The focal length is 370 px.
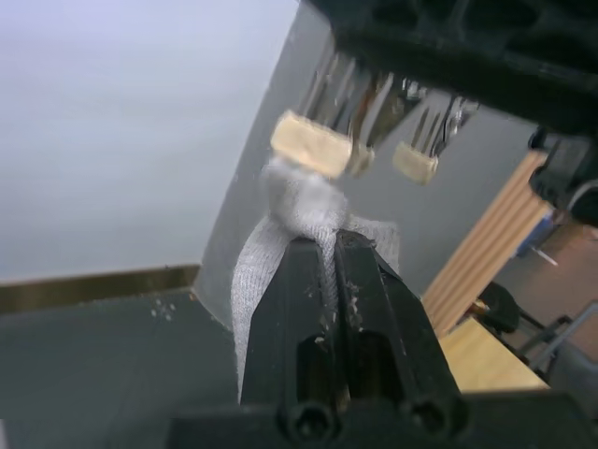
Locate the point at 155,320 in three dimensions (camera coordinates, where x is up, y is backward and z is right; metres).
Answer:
(-0.264, -0.993, -0.390)

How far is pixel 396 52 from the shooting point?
6.6 cm

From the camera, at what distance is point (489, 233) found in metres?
0.37

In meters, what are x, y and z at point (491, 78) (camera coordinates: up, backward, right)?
(0.025, -0.063, 0.033)

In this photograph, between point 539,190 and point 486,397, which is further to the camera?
point 539,190

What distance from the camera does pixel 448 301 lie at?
0.41 meters

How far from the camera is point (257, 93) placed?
88.3cm

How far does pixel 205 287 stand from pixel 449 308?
2.795ft

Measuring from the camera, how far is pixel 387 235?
0.10 meters

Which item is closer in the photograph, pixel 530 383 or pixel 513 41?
pixel 513 41

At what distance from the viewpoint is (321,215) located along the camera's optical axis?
0.305 ft

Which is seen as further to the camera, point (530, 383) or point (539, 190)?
point (530, 383)

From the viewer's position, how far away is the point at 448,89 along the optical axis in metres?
0.07

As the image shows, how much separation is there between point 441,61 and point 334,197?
4.3 cm

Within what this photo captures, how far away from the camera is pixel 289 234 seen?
95 mm

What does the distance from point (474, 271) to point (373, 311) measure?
0.37 meters
